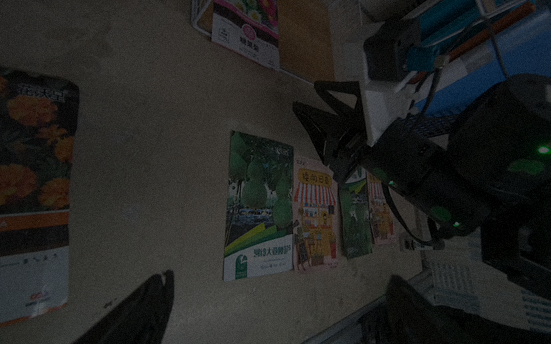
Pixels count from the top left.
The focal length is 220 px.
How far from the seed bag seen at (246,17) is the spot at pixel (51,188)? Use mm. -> 300 mm.
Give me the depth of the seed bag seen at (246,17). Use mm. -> 321 mm.
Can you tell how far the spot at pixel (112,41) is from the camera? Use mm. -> 221 mm.
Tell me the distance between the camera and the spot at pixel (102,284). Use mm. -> 197 mm.
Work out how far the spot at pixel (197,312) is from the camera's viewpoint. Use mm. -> 243 mm.
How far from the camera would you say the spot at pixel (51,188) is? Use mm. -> 180 mm.
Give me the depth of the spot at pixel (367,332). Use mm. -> 417 mm.
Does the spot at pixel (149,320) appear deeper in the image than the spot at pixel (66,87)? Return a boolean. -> False
